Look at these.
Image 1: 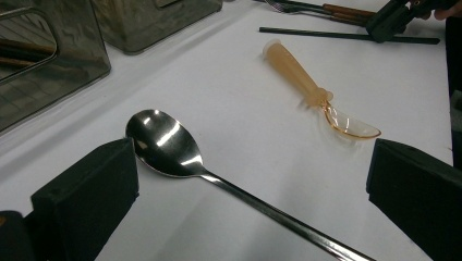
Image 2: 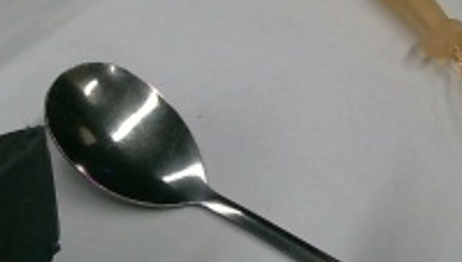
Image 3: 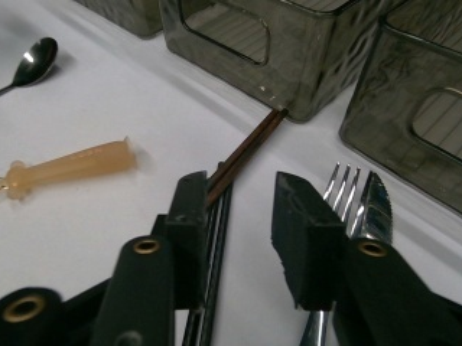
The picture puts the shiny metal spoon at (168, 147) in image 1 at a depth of 5.6 inches.
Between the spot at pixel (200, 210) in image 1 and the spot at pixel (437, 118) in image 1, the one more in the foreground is the spot at pixel (200, 210) in image 1.
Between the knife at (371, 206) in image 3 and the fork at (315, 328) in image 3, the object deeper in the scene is the knife.
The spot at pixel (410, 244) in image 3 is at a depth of 6.5 inches.
